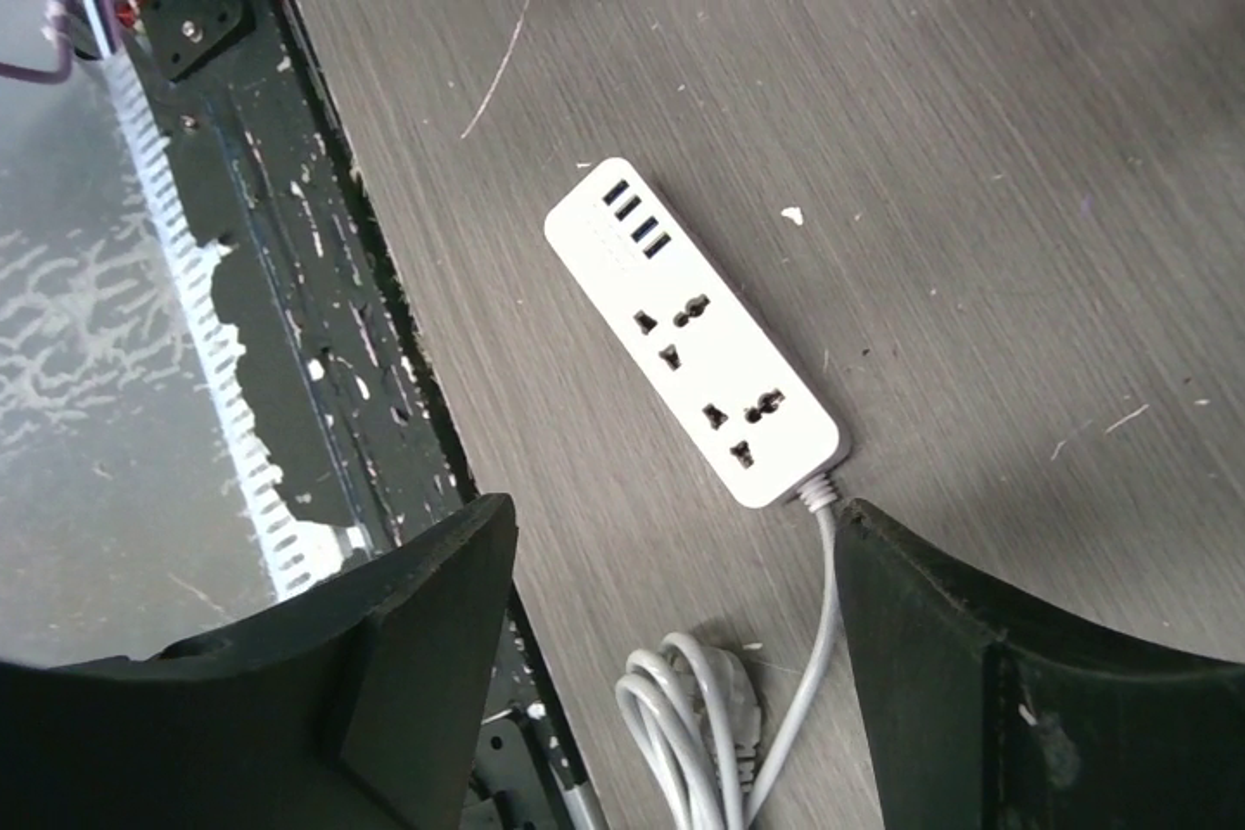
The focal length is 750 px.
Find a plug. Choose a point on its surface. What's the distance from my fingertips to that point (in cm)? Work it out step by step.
Where the fingertips would meet: pixel (669, 514), depth ≈ 14.9 cm
Plug: pixel (751, 415), depth ≈ 29.4 cm
Ahead = object depth − fingertip depth = 29.4 − 14.9 = 14.5 cm
Right of the fingertips ≈ 2.9 cm
Down from the fingertips ≈ -2.1 cm
Total distance = √(ahead² + right² + down²) = √(14.5² + 2.9² + (-2.1)²) = 14.9 cm
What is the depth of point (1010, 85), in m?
0.295
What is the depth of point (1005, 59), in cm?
29.6
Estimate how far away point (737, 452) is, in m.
0.296
